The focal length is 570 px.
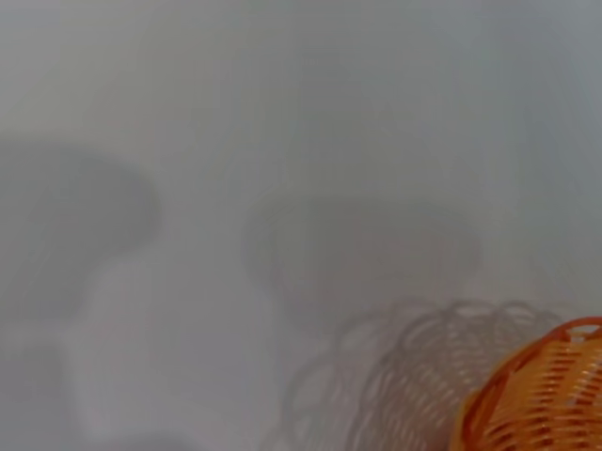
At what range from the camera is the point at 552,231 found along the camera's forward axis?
26.9cm

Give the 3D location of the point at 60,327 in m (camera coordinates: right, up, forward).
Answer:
(-0.056, -0.024, 0.139)

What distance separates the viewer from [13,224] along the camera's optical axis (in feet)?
0.46

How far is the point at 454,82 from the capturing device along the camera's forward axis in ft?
0.84

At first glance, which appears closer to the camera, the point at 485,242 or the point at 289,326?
the point at 289,326

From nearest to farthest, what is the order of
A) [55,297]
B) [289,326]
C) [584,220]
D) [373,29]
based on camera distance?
[55,297] < [289,326] < [373,29] < [584,220]

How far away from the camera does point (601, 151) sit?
316 mm

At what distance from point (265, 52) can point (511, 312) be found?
0.14 metres

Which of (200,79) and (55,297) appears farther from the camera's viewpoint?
(200,79)

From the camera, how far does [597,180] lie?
0.30 m

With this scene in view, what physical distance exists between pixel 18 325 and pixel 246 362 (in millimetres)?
61

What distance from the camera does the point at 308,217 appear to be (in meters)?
0.19

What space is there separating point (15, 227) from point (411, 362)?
132mm

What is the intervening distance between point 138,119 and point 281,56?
0.206ft

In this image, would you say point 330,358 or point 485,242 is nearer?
point 330,358

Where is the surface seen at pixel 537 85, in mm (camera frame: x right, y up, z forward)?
(124, 73, 296)

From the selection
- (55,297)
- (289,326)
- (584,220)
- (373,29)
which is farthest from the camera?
(584,220)

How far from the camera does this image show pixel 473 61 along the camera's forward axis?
0.27 metres

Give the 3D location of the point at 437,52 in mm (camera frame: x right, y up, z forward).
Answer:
(63, 78, 256)

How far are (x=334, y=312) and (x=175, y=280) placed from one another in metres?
0.06

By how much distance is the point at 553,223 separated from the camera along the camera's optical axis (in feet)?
0.89

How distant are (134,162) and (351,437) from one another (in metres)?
0.10

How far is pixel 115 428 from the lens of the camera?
140 millimetres
